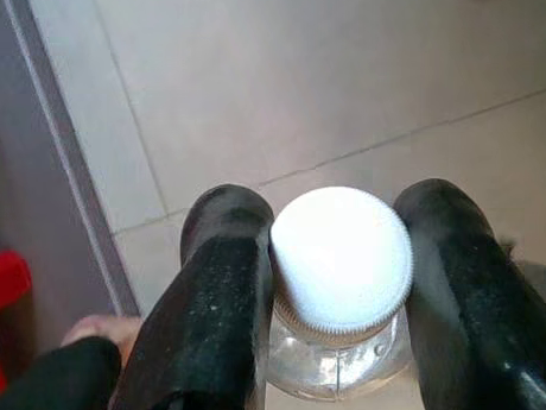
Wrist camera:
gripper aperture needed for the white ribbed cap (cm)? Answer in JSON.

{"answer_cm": 2.2}

